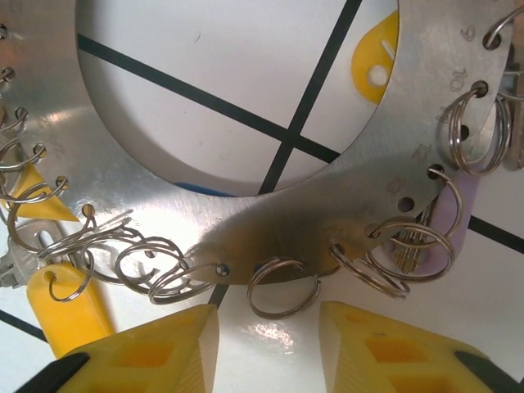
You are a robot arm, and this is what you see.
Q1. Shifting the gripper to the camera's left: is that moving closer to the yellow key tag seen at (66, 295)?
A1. yes

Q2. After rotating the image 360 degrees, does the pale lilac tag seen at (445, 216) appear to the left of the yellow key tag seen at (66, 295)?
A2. no

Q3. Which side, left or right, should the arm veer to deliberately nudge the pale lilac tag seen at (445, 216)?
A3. right

